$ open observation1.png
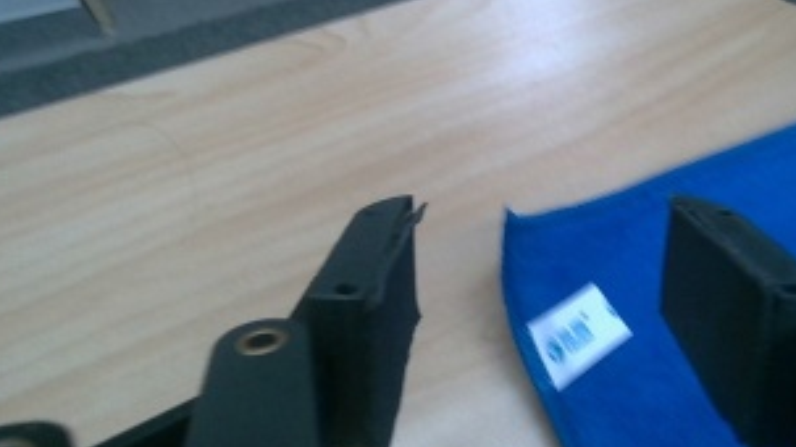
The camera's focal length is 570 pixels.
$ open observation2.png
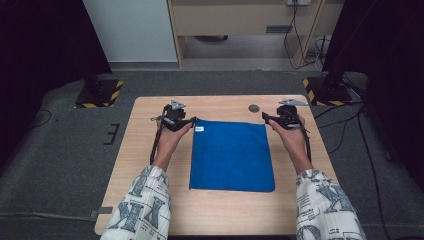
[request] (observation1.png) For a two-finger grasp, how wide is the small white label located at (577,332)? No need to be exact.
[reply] 2 cm
